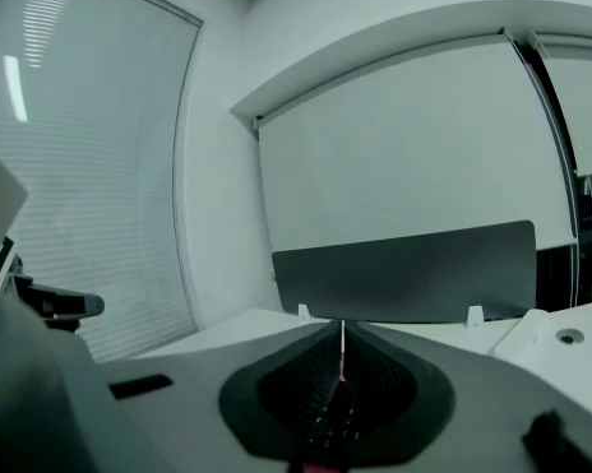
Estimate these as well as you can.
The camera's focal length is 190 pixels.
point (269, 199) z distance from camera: 95.8 centimeters
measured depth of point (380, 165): 61.0 centimeters
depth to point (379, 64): 56.0 centimeters
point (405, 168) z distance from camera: 55.8 centimeters
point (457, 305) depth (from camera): 35.0 centimeters
